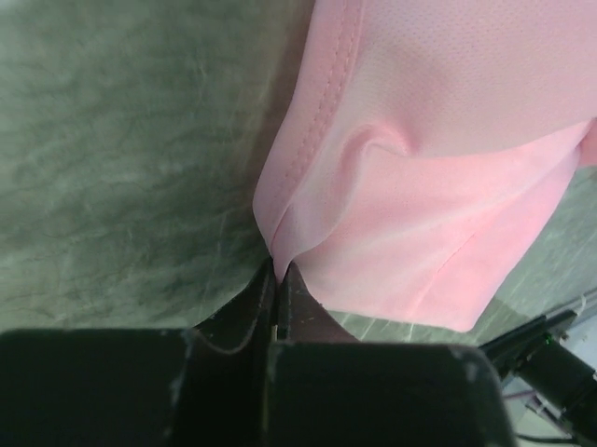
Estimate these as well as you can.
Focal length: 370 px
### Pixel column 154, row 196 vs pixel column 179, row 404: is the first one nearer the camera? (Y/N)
N

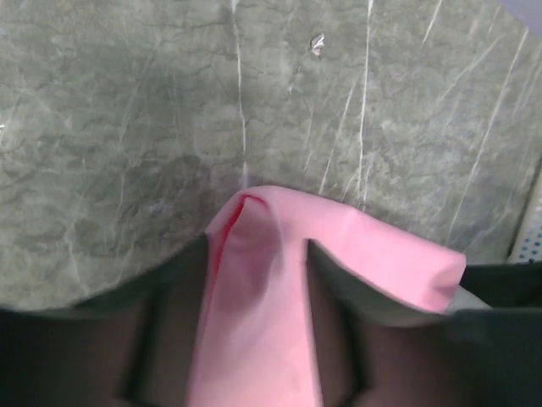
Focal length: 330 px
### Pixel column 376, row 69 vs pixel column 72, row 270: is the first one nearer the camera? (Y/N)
N

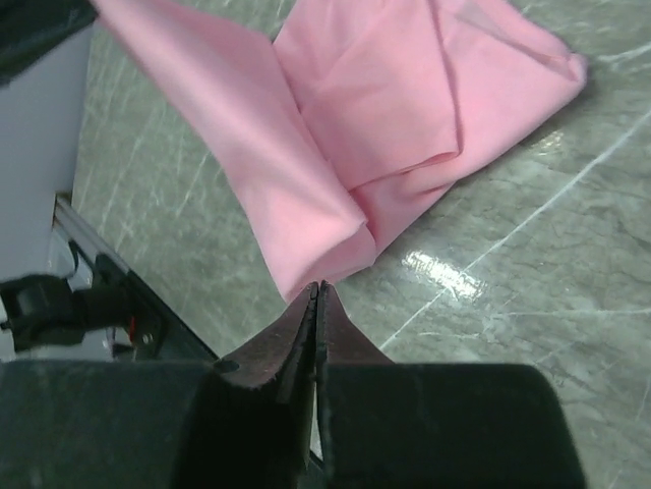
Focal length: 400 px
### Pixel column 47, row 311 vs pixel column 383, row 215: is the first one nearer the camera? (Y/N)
N

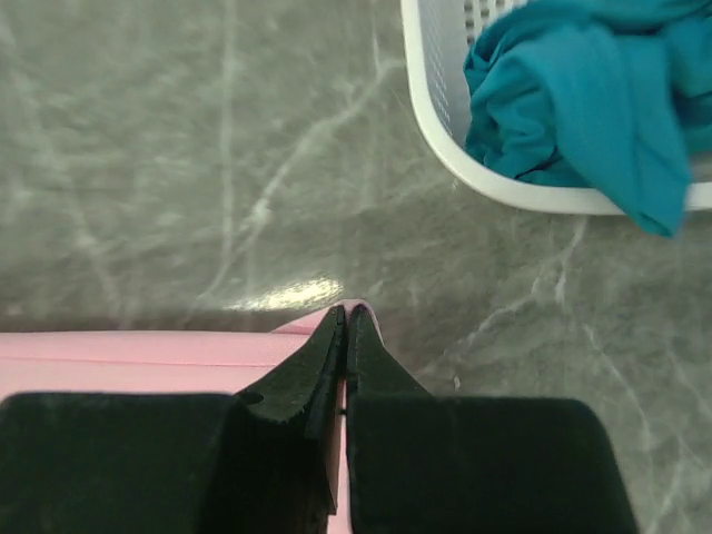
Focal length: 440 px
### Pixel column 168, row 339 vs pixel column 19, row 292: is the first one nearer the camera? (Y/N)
Y

